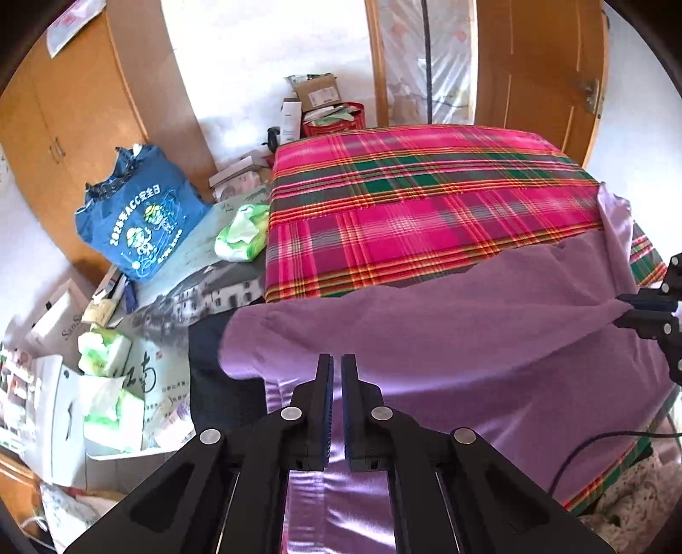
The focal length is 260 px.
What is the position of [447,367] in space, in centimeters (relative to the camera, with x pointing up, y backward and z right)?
(-4.8, -15.8, 7.0)

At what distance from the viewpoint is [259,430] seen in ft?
0.232

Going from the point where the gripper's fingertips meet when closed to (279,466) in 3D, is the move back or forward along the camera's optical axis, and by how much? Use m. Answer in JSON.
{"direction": "back", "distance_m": 0.072}

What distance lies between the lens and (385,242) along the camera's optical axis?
0.982 feet

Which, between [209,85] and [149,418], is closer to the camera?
[149,418]

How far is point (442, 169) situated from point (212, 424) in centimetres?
52.1

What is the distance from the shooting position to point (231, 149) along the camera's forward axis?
46.94 inches

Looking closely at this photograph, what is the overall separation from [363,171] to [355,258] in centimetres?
19.7

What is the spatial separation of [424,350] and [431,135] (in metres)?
0.530

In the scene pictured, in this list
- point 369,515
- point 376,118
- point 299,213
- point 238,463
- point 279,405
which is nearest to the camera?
point 238,463

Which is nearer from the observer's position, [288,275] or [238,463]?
[238,463]

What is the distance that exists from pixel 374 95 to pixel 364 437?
1498mm

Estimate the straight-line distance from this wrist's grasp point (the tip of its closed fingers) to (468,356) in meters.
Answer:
0.092

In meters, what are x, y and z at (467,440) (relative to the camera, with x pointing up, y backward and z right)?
(-0.043, -0.063, 0.037)

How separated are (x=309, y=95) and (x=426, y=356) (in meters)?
1.248

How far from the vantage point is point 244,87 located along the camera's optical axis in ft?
3.069

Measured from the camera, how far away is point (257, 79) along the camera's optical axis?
920 mm

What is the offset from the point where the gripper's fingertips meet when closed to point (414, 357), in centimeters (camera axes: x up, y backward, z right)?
(-0.5, -2.5, 4.6)

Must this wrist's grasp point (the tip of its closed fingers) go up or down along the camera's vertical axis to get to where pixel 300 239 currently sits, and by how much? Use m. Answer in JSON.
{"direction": "up", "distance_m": 0.102}

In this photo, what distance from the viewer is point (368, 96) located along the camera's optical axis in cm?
109.5

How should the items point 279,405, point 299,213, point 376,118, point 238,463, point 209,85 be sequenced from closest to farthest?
point 238,463
point 279,405
point 299,213
point 209,85
point 376,118

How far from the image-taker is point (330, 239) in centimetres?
31.3

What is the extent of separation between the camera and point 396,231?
30.8 centimetres

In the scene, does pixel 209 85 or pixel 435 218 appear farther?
pixel 209 85

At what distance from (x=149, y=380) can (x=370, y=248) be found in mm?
427

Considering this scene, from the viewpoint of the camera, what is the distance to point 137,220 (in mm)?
430

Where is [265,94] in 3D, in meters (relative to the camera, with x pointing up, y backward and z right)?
(0.988, -0.997, -0.370)
